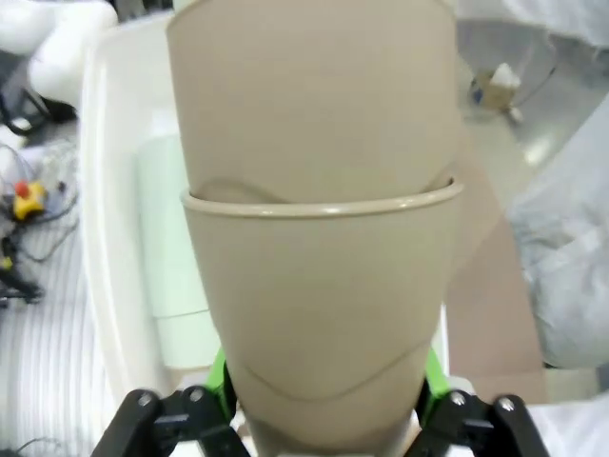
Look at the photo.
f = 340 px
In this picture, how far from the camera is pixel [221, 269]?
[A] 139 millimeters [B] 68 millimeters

B

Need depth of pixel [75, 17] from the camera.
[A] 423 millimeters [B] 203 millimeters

A

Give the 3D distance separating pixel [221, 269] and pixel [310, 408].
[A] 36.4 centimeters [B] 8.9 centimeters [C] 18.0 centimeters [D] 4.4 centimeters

D

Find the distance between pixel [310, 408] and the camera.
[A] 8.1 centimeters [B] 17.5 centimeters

A

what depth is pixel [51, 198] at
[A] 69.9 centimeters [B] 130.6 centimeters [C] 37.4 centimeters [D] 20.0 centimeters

A

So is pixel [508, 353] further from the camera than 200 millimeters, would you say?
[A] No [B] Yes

B

